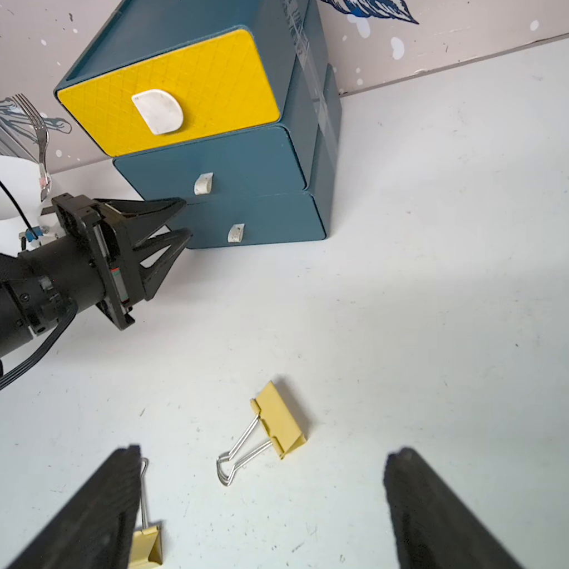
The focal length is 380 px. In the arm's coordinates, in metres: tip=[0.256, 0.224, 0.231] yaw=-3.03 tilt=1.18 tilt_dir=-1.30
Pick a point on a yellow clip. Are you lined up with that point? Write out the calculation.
Yellow clip: at (275, 416)
Going straight down, the gripper lands at: (378, 538)
Gap right in the image ~ -0.067 m
Gap up in the image ~ 0.077 m
Image right, in the arm's axes = (cos(yaw), sin(yaw)) = (cos(-3.03), sin(-3.03)) = (-0.994, -0.111)
Image up, in the arm's axes = (-sin(yaw), cos(yaw)) = (0.111, -0.994)
Move = gap right * image right + gap up * image up = -0.067 * (-0.994, -0.111) + 0.077 * (0.111, -0.994) = (0.075, -0.069) m
Goal = tip + move = (0.256, 0.224) + (0.075, -0.069) = (0.331, 0.155) m
Distance to move = sqrt(0.075**2 + (-0.069)**2) = 0.102 m
Lined up (within 0.02 m)? 0.102 >= 0.02, so no
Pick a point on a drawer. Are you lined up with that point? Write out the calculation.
Drawer: at (193, 39)
Going straight down, the gripper lands at: (378, 538)
Gap right in the image ~ -0.050 m
Gap up in the image ~ 0.252 m
Image right, in the arm's axes = (cos(yaw), sin(yaw)) = (cos(-3.03), sin(-3.03)) = (-0.994, -0.111)
Image up, in the arm's axes = (-sin(yaw), cos(yaw)) = (0.111, -0.994)
Move = gap right * image right + gap up * image up = -0.050 * (-0.994, -0.111) + 0.252 * (0.111, -0.994) = (0.078, -0.245) m
Goal = tip + move = (0.256, 0.224) + (0.078, -0.245) = (0.334, -0.021) m
Distance to move = sqrt(0.078**2 + (-0.245)**2) = 0.257 m
Lined up (within 0.02 m)? 0.257 >= 0.02, so no
